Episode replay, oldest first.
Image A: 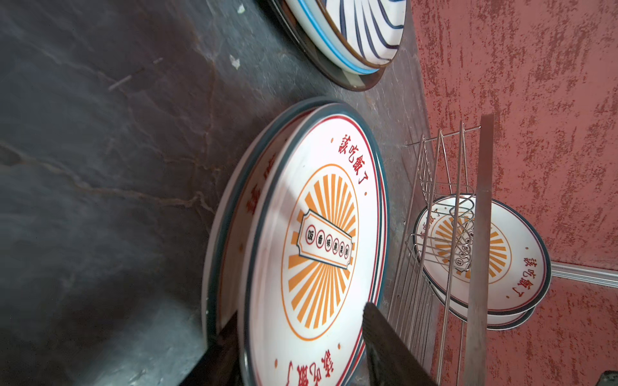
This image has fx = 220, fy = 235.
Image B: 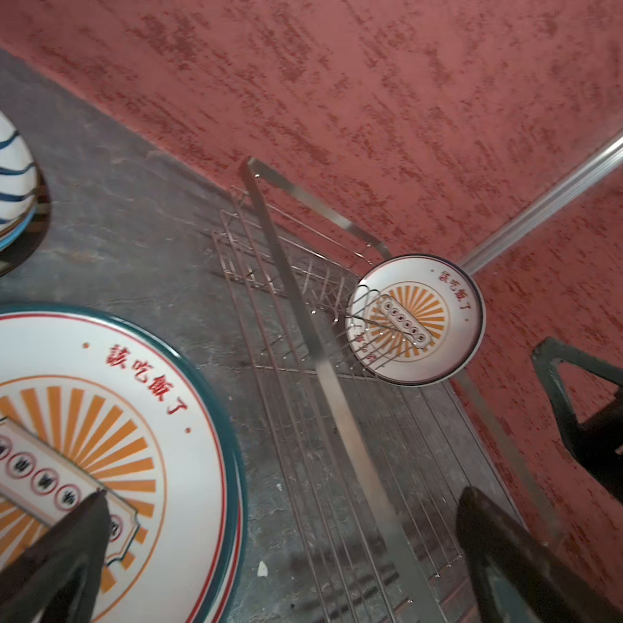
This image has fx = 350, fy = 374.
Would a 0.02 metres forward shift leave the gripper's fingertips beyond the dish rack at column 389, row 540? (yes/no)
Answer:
No
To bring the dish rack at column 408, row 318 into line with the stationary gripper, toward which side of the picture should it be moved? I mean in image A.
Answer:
Left
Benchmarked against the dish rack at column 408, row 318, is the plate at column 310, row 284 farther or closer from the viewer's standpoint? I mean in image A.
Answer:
Closer
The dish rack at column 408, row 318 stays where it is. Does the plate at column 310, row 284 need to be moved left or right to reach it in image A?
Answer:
Right
